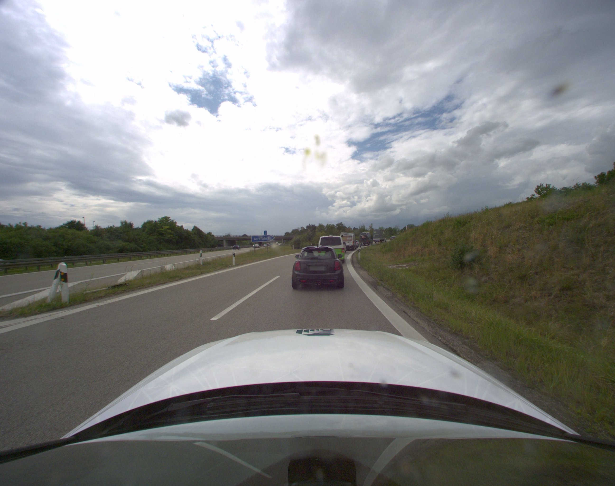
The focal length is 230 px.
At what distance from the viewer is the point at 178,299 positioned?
6.47 metres

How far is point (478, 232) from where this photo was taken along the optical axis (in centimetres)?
1195

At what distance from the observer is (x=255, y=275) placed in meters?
11.0

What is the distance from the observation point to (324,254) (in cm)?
744

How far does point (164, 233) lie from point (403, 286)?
8383 cm

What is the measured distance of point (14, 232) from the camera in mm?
39396

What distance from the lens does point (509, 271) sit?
25.3 ft

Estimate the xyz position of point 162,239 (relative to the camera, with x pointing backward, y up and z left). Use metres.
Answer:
(-75.87, 0.86, 49.17)

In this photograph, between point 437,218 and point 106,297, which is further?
point 437,218

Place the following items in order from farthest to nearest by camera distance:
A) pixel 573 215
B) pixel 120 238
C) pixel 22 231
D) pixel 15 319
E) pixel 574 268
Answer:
pixel 120 238 > pixel 22 231 > pixel 573 215 > pixel 574 268 > pixel 15 319

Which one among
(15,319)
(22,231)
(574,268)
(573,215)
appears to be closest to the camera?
(15,319)

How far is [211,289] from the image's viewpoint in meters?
7.80

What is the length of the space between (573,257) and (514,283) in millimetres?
1485

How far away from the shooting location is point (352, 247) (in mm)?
32691

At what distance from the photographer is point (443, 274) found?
9525 mm

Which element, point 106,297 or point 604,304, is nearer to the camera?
point 604,304

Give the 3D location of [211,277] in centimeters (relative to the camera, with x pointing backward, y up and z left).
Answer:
(-1053, -161, 460)

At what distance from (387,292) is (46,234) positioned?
5937 centimetres

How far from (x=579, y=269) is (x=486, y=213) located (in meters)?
8.78

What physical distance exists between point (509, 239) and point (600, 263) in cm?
384

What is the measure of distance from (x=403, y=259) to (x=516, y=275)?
27.4 feet

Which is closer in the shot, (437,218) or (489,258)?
(489,258)

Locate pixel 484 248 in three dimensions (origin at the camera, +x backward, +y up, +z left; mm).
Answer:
(-10339, -322, -7750)
